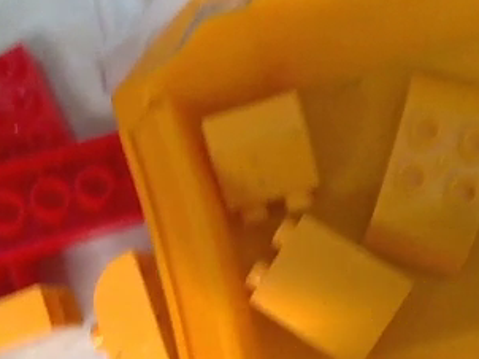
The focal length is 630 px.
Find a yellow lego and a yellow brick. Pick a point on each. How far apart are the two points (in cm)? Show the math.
Yellow lego: at (429, 212), depth ≈ 19.6 cm
Yellow brick: at (259, 140), depth ≈ 19.7 cm
Offset across the image ≈ 5.8 cm
Depth offset = 19.7 − 19.6 = 0.1 cm
Distance = √(offset across the image² + depth offset²) = √(5.8² + 0.1²) = 5.8 cm
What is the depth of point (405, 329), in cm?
21.2
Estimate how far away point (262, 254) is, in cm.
21.9
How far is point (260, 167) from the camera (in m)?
0.202
